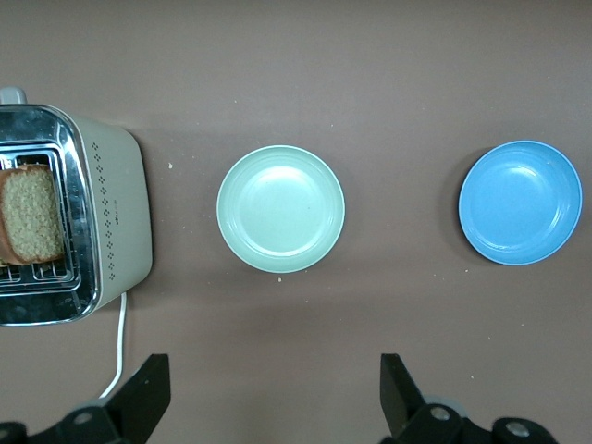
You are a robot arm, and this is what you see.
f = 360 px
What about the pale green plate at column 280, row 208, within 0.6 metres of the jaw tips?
yes
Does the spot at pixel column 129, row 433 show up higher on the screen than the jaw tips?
no
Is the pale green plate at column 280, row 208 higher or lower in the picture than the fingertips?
higher
